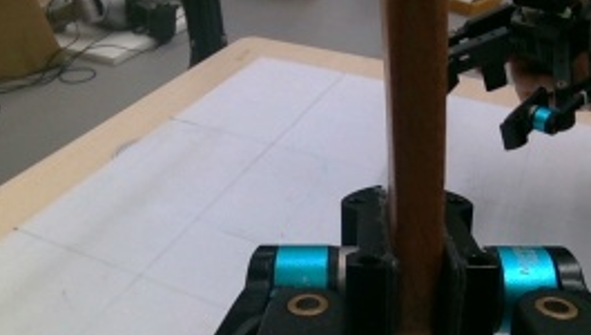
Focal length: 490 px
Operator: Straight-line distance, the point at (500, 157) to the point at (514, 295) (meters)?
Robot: 0.449 m
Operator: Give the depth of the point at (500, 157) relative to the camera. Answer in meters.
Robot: 0.486 m
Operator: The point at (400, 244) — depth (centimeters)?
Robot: 8.3 cm
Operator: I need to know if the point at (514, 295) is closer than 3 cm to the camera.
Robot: Nope
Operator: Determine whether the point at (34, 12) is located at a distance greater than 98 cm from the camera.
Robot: Yep
